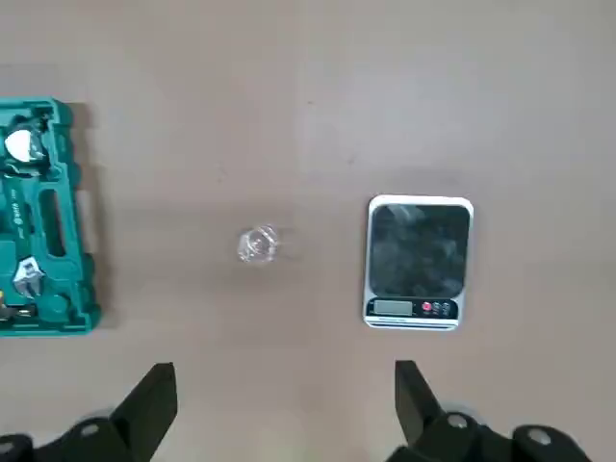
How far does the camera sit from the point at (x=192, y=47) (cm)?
I'd say 51.8 centimetres.
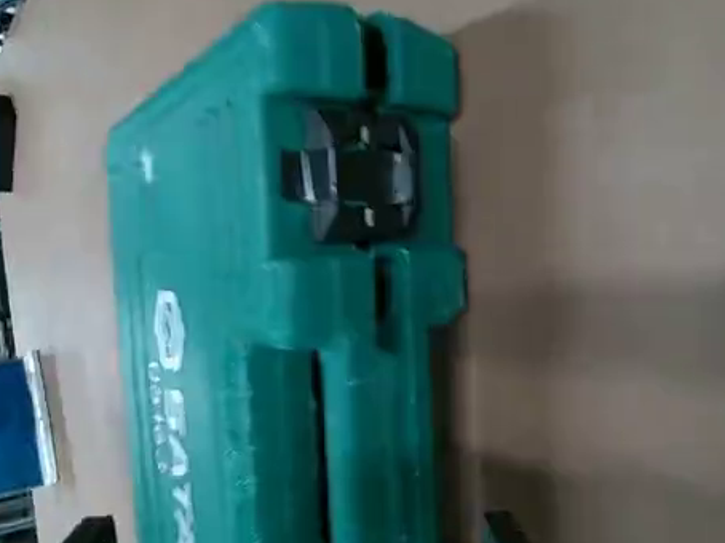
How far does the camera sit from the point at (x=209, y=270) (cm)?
I'd say 26.0 centimetres.
